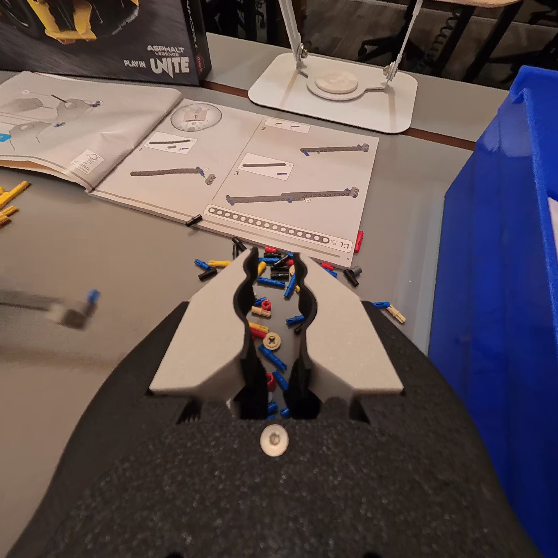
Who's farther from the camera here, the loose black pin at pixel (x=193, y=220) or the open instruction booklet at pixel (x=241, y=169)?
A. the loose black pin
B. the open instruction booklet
B
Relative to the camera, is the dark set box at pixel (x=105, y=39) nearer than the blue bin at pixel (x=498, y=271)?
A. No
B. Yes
A
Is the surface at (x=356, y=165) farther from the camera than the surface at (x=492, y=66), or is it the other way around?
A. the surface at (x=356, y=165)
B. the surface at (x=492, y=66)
B
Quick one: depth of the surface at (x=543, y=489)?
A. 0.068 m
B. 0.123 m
A
